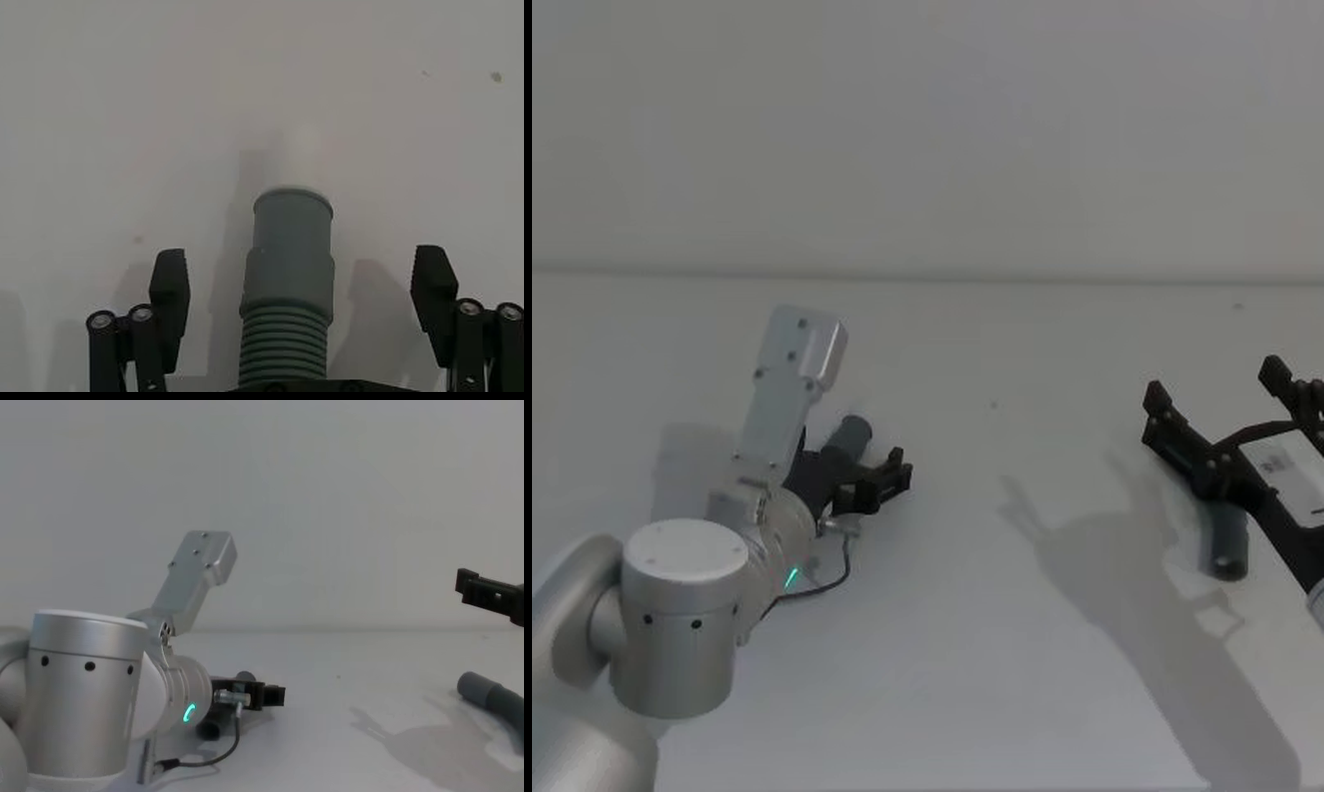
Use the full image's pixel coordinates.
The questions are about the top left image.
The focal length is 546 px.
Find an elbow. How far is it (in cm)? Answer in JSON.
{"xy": [287, 319], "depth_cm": 14.7}
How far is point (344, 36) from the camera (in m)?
0.249
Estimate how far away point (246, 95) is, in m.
0.234
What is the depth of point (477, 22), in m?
0.263
